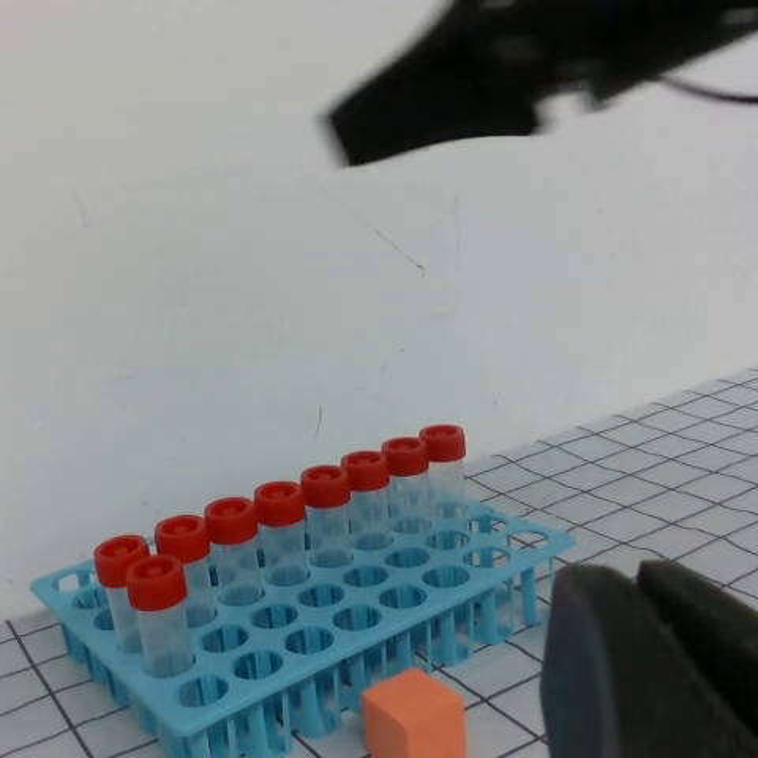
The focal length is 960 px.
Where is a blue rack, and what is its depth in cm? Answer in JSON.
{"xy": [289, 659], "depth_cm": 49.3}
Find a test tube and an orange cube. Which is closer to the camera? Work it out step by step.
Test tube: at (180, 536), depth ≈ 51.6 cm
Orange cube: at (416, 719), depth ≈ 45.5 cm
Depths: 45.5 < 51.6
Closer: orange cube
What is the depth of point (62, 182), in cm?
64.8
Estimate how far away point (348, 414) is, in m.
0.807
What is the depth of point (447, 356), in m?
0.851
